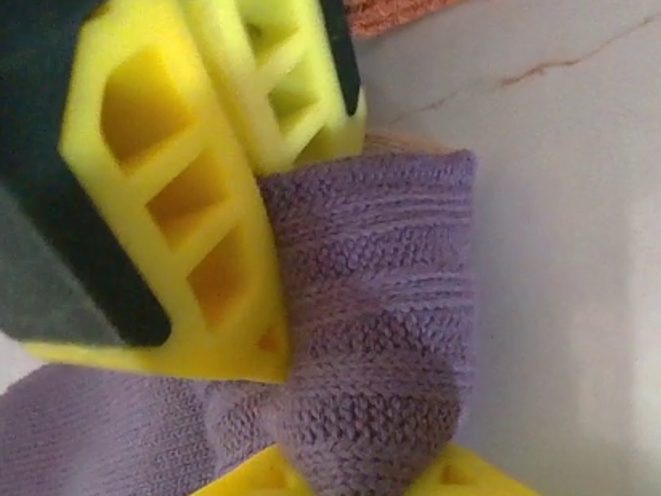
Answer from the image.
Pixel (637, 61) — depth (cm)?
roughly 9.4 centimeters
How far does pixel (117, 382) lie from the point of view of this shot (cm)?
roughly 14.3 centimeters
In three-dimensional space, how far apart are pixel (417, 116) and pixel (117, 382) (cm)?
roughly 8.8 centimeters
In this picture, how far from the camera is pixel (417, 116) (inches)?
roughly 4.7 inches
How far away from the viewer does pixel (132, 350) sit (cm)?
roughly 6.7 centimeters
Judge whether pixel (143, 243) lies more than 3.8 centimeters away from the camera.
yes
